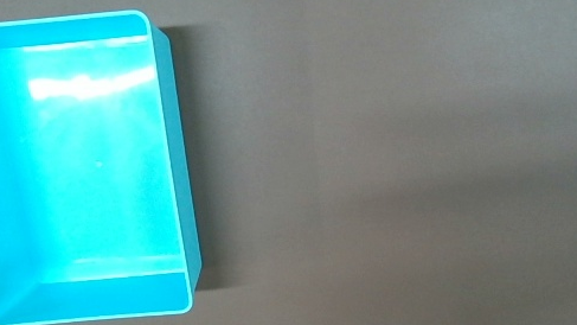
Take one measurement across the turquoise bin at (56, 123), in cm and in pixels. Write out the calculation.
True size ≈ 32.6 cm
Edge pixels: (49, 17), (76, 320)
Size in pixels = √((76 − 49)² + (320 − 17)²) = 304 px
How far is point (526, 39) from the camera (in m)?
0.551
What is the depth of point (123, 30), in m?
0.507
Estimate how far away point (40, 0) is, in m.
0.529
